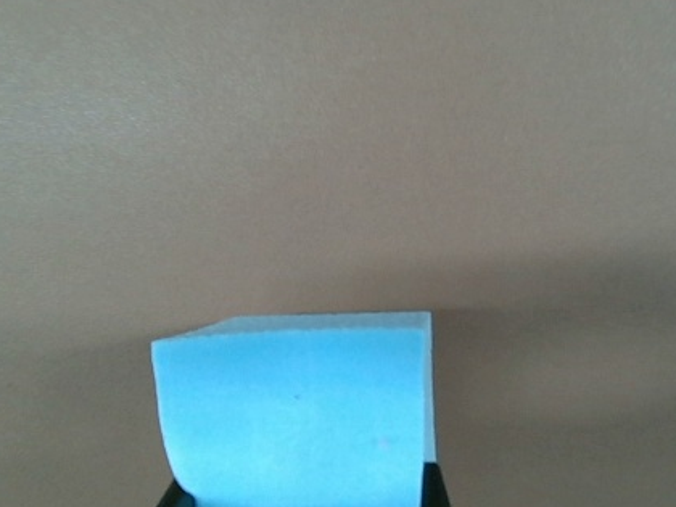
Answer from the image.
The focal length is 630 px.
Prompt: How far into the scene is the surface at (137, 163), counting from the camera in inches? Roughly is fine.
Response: Relative to the camera, the surface at (137, 163) sits at a depth of 8 in.

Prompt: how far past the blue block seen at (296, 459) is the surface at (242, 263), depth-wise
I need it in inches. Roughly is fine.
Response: Subtracting the depth of the blue block seen at (296, 459) from that of the surface at (242, 263) gives 3 in.

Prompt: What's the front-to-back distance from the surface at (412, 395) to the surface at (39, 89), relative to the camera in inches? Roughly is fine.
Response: Behind the surface at (412, 395), at a greater camera distance, sits the surface at (39, 89), by 3 in.

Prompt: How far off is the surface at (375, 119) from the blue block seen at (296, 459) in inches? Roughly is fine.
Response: Between the blue block seen at (296, 459) and the surface at (375, 119), the distance is 4 in.

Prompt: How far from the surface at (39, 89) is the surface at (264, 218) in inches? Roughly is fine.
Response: The Euclidean distance from the surface at (264, 218) to the surface at (39, 89) measures 3 in.

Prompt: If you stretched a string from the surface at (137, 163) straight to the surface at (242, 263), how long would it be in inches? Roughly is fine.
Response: The direct distance between the surface at (137, 163) and the surface at (242, 263) works out to 2 in.

